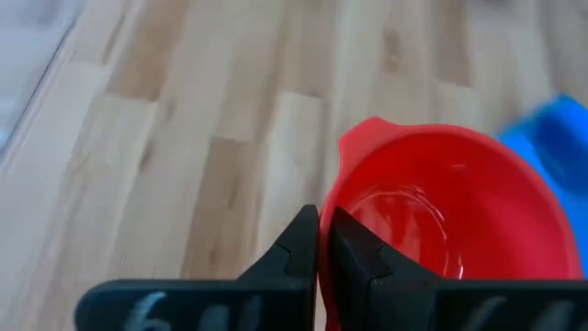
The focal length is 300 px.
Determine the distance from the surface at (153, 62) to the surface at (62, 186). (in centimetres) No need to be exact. I get 11 centimetres.
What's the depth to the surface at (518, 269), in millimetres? About 112 millimetres.
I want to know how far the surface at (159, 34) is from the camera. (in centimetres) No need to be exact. About 24 centimetres from the camera.
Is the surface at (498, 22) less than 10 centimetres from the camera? No.
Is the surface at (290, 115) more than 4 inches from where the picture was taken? Yes.
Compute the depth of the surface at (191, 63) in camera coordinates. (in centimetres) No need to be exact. It's 23 centimetres away.
